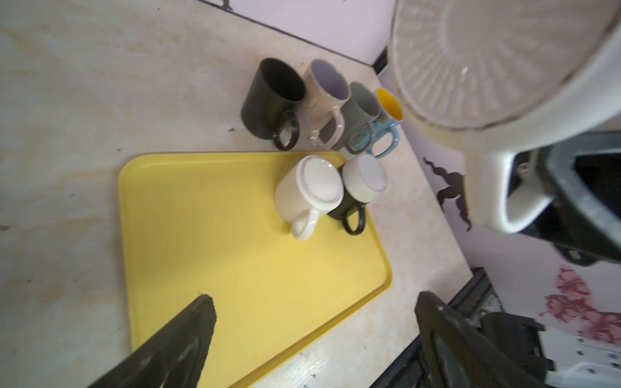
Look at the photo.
False or true: from the camera, it is false that the black mug at (266, 93) is left of the blue mug at (389, 119)? Answer in JSON.
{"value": "false"}
Sliding the yellow tray at (208, 240) straight sideways out of the frame, which way is the shorter trip, left or right? Answer in JSON.
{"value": "left"}
